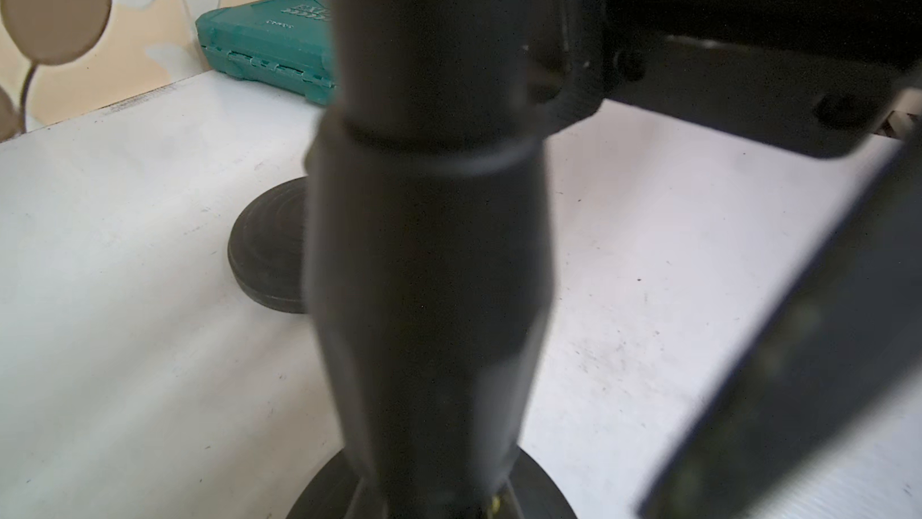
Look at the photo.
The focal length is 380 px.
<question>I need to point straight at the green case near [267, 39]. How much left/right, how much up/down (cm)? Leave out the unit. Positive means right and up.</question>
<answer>[-17.1, 8.7]</answer>
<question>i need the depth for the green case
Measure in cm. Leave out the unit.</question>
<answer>38.9</answer>
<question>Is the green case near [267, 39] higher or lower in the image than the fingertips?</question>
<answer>higher</answer>
